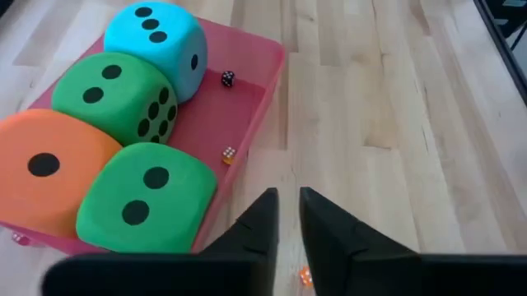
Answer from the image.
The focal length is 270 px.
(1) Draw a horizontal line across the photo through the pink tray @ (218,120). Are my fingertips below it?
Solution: yes
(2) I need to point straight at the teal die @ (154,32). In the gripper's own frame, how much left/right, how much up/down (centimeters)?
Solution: left 11.9 centimeters, up 7.5 centimeters
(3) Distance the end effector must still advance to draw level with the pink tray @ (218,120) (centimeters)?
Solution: 20.8 centimeters
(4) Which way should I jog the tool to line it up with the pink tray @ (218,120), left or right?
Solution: left
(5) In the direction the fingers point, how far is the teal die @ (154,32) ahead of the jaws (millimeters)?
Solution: 185 millimeters
